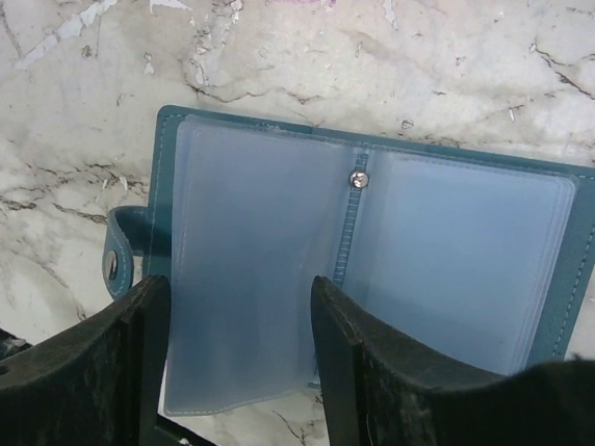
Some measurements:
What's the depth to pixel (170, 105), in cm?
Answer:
Roughly 18.3 cm from the viewpoint.
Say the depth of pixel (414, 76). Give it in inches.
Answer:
About 6.5 in.
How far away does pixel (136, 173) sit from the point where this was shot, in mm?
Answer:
Roughly 190 mm.
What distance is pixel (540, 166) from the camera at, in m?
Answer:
About 0.161 m from the camera.
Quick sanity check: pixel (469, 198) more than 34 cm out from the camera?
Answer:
no
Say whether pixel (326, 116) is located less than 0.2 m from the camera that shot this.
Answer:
yes
